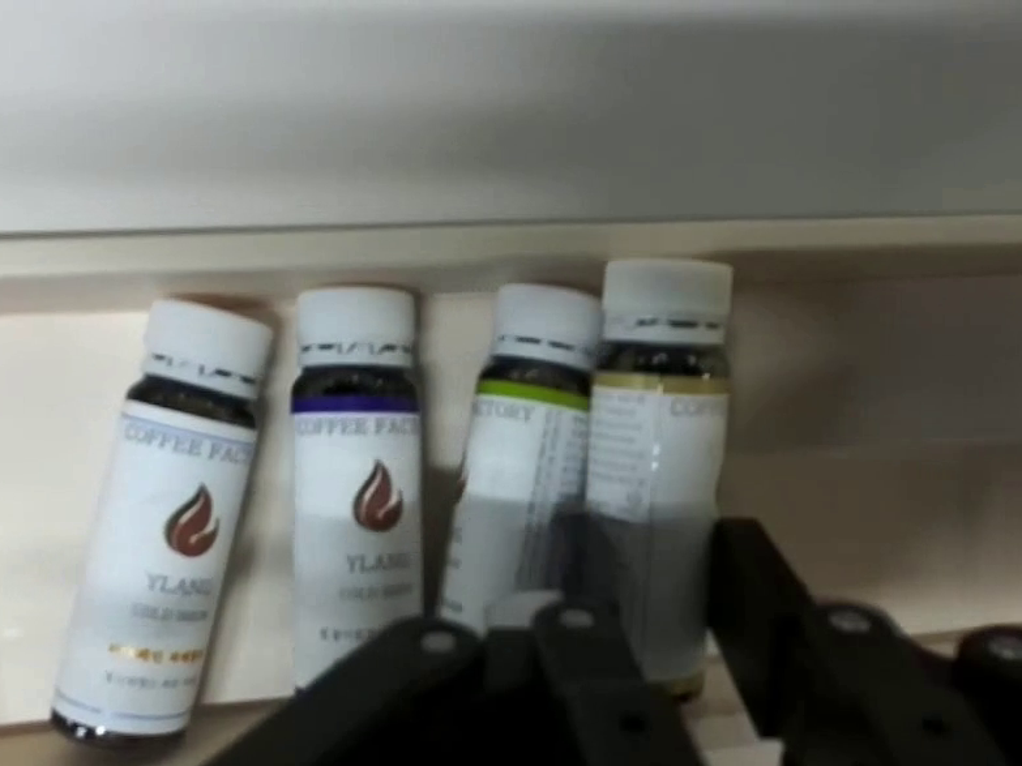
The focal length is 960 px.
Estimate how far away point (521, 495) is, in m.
0.170
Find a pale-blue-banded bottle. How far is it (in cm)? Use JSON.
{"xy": [157, 563], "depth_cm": 16.7}
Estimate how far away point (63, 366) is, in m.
0.178
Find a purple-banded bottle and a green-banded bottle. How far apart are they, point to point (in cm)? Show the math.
Purple-banded bottle: pixel (355, 496), depth ≈ 17.2 cm
Green-banded bottle: pixel (516, 445), depth ≈ 17.0 cm
Offset in the image plane ≈ 3.0 cm
Depth offset = 17.2 - 17.0 = 0.2 cm
Total distance = √(offset in the image plane² + depth offset²) = √(3.0² + 0.2²) = 3.0 cm
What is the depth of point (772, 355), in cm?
20.3
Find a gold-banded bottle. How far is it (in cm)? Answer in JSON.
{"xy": [665, 445], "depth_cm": 15.8}
